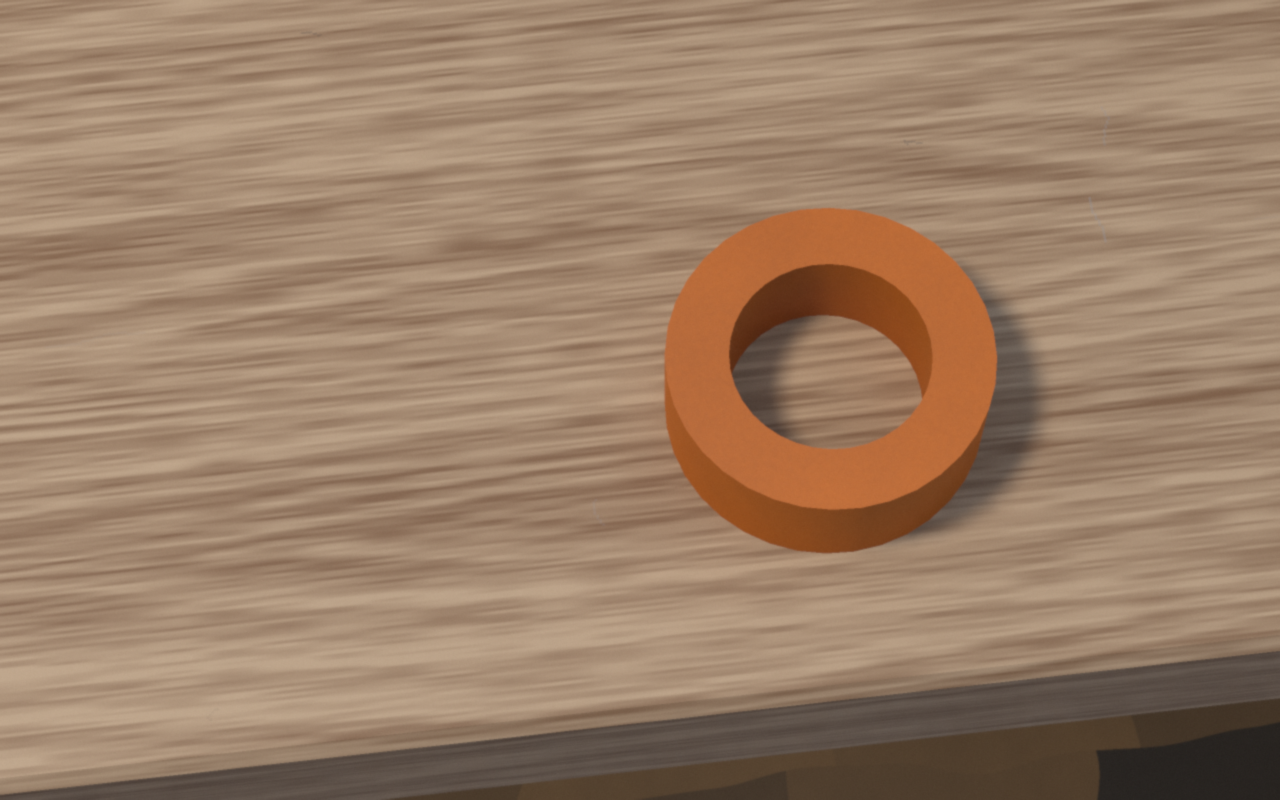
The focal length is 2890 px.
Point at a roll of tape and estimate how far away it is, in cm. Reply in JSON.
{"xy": [868, 291], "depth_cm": 46.5}
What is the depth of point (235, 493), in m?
0.465
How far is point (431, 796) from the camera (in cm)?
133.1
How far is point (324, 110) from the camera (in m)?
0.493
